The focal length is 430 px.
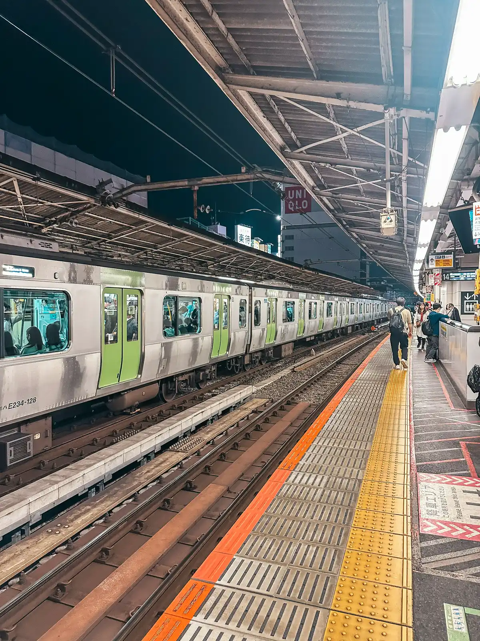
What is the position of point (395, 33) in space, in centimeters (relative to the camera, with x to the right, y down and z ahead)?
(150, -278, 420)

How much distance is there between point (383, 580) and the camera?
9.01 ft

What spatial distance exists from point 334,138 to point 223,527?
542 cm

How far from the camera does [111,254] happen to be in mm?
9211

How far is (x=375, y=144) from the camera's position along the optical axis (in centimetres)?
645

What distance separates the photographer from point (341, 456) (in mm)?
5074

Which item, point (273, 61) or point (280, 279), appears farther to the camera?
point (280, 279)

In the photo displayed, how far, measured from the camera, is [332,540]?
3275mm

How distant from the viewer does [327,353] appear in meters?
17.1

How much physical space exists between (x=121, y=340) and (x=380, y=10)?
17.3 feet

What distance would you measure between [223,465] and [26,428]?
2459 millimetres

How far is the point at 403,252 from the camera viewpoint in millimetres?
17828

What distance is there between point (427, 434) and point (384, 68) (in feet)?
14.4

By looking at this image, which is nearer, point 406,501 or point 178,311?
point 406,501

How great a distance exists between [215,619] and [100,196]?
490 cm

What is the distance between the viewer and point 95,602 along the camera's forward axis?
2.83 meters

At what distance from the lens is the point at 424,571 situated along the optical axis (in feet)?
9.26

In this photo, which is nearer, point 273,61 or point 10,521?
point 10,521

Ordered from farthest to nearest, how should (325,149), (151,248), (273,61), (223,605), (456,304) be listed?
(456,304) > (151,248) > (325,149) > (273,61) > (223,605)

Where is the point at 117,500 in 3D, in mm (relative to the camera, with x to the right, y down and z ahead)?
(-1251, 1831, 4418)

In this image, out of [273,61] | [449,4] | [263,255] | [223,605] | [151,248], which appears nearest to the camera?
[223,605]

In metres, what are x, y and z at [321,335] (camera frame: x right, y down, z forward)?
(4.54, 0.82, 24.28)

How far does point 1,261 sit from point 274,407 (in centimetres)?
508
